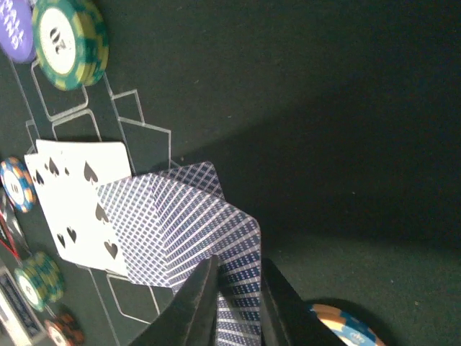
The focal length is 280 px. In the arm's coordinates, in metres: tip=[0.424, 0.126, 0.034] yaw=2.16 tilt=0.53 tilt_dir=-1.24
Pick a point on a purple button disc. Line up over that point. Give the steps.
Purple button disc: at (16, 35)
Where the gripper would land: (263, 240)
Offset right in the image ~ -0.150 m
Offset up in the image ~ 0.088 m
Image right, in the arm's axes = (cos(yaw), sin(yaw)) = (cos(2.16), sin(2.16)) = (-0.556, 0.831)
Image up, in the arm's axes = (-sin(yaw), cos(yaw)) = (-0.831, -0.556)
Move = offset right * image right + offset up * image up = -0.150 * (-0.556, 0.831) + 0.088 * (-0.831, -0.556) = (0.010, -0.174) m
Target = tip + move = (0.424, 0.126) + (0.010, -0.174) = (0.434, -0.048) m
Distance to move = sqrt(0.010**2 + (-0.174)**2) = 0.174 m
Lined up to begin with (within 0.02 m)? 0.174 >= 0.02, so no
